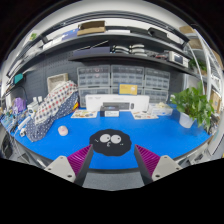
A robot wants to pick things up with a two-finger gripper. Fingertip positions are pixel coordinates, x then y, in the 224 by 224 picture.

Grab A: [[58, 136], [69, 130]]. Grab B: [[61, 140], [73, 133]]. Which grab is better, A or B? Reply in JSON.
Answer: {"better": "A", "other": "misses"}

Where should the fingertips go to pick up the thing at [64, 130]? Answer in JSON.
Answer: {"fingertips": [[58, 134], [68, 129]]}

